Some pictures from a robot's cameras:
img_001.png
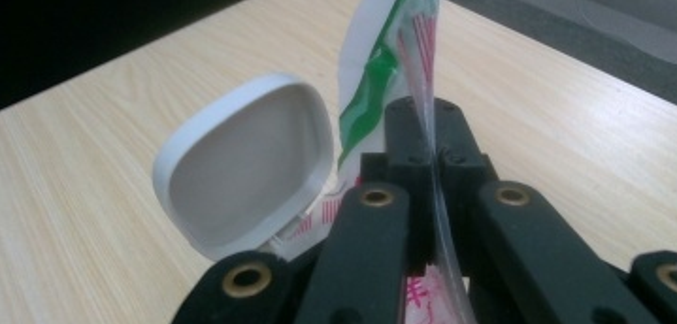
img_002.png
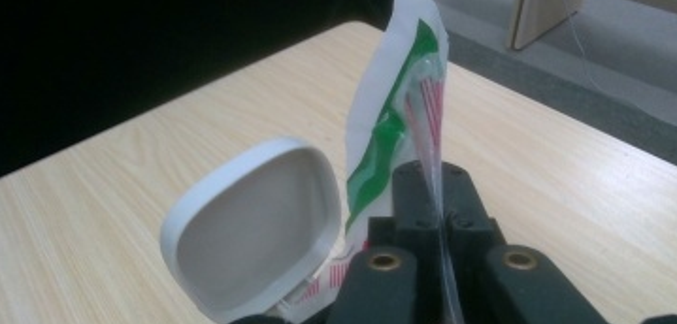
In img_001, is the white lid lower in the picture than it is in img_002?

no

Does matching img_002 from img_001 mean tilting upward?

yes

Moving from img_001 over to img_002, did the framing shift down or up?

up

